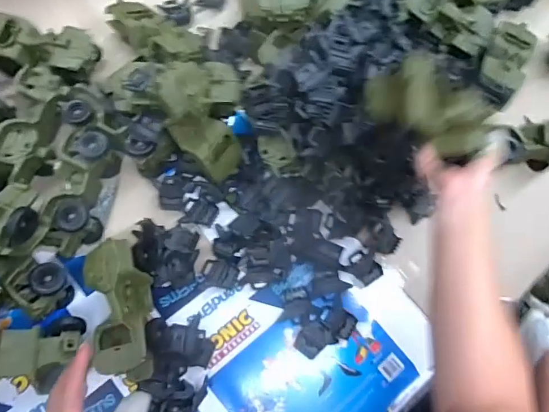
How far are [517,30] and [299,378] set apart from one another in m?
0.739

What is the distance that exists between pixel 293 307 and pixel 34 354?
0.354 m

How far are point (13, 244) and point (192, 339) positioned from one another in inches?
10.26

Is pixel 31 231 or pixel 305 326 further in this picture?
pixel 305 326

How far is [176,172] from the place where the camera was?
68.7 cm

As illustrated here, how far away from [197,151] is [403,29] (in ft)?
1.533

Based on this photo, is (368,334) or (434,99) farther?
(368,334)

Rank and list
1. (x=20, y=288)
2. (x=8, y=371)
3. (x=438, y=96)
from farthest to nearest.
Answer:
(x=20, y=288) > (x=8, y=371) > (x=438, y=96)

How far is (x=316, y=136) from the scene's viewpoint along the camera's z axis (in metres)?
0.596

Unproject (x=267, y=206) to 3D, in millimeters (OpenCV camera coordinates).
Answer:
(-11, 2, 657)

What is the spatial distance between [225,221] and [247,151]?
0.405 feet

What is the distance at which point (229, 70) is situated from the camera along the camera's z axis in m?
0.657

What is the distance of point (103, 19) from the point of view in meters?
0.763

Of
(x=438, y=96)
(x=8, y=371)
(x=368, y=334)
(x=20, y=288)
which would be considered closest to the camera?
(x=438, y=96)

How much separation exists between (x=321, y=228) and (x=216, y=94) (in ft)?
0.883

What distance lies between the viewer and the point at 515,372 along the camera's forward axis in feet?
1.149

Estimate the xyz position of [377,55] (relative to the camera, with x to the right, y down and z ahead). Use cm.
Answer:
(14.8, -21.4, 59.1)

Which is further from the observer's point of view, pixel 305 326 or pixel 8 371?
pixel 305 326

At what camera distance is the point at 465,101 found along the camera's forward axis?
48.6cm

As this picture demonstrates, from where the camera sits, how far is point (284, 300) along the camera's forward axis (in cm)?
62.9

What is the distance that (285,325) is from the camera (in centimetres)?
61.9

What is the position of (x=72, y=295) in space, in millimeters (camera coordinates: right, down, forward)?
(-301, 134, 609)

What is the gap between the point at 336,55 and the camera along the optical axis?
58.1 centimetres
